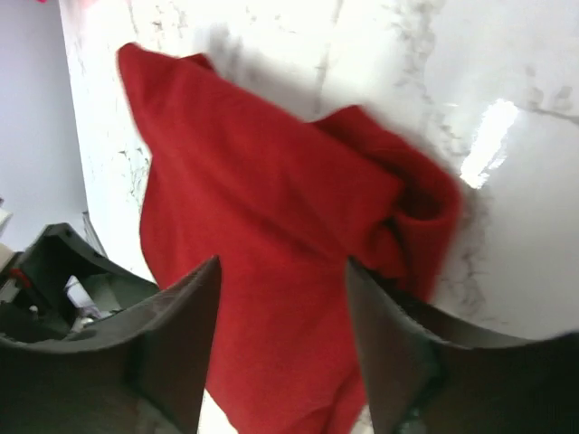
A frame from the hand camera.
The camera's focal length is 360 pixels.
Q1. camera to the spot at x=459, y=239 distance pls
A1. 11.8 centimeters.

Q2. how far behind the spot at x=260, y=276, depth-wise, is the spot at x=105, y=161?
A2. 32.9 centimeters.

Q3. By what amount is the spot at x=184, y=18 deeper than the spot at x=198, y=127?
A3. 6.6 centimeters.

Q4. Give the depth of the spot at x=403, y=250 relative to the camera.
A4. 12.3 centimeters.

